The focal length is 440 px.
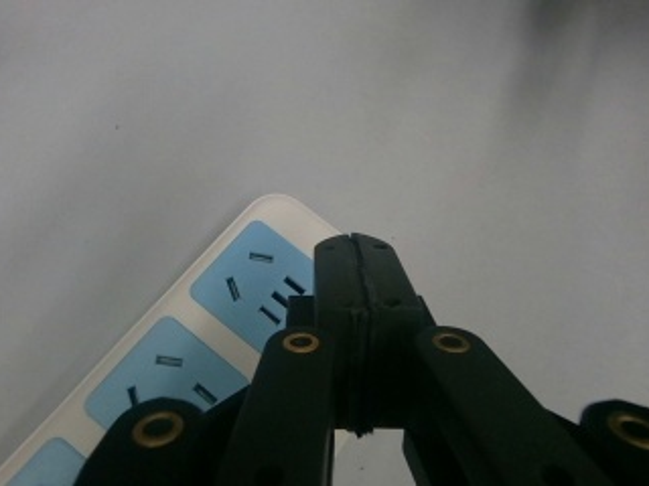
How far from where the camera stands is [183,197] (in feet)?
0.585

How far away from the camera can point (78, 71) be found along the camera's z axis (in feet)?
0.626

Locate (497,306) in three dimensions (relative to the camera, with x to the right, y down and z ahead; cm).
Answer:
(7.2, 2.7, 18.5)

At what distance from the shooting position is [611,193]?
216 mm

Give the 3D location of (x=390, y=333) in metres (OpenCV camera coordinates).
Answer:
(0.012, 0.016, 0.079)

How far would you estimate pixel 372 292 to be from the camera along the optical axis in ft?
0.273

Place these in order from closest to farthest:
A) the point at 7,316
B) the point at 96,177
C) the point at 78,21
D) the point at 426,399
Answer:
the point at 426,399
the point at 7,316
the point at 96,177
the point at 78,21

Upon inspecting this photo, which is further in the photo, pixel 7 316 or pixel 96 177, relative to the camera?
pixel 96 177

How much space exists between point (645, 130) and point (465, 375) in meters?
0.239

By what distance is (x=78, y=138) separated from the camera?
180 mm

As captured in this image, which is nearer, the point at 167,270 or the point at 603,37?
the point at 167,270

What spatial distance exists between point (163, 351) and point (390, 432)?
0.282ft

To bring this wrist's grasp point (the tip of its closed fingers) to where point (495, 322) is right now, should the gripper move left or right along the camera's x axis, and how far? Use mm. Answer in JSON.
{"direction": "right", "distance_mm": 64}

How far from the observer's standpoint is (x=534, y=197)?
0.681 ft

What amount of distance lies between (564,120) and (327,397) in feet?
0.737

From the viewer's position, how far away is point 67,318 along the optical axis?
15.5 cm

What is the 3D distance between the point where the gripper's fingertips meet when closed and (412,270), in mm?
77

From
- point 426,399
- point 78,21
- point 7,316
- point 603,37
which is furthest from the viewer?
point 603,37

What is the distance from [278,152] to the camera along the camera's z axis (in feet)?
0.633

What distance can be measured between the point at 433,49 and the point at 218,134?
12.3 cm

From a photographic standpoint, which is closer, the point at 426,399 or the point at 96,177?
the point at 426,399

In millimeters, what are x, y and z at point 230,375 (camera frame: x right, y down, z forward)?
(-28, 39, 130)

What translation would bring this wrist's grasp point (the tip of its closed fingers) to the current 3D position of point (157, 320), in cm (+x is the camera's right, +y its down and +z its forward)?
(-5.6, 1.6, 1.7)

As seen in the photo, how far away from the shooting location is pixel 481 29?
0.242 metres

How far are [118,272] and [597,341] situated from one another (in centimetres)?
19.6

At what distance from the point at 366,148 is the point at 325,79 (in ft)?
0.136

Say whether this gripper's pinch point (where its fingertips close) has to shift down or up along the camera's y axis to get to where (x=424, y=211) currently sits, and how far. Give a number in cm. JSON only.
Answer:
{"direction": "up", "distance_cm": 2.1}
